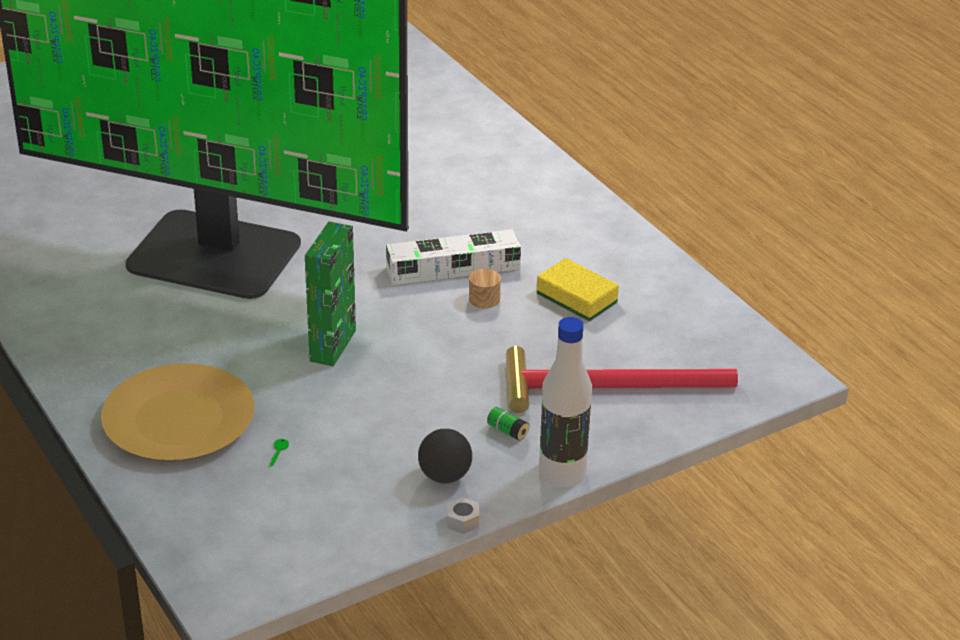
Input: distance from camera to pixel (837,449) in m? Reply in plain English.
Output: About 3.39 m from the camera.
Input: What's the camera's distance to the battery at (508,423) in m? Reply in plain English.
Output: It's about 2.37 m away.
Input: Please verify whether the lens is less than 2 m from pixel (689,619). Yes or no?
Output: No
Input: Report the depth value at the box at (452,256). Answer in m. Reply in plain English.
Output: Looks like 2.64 m.
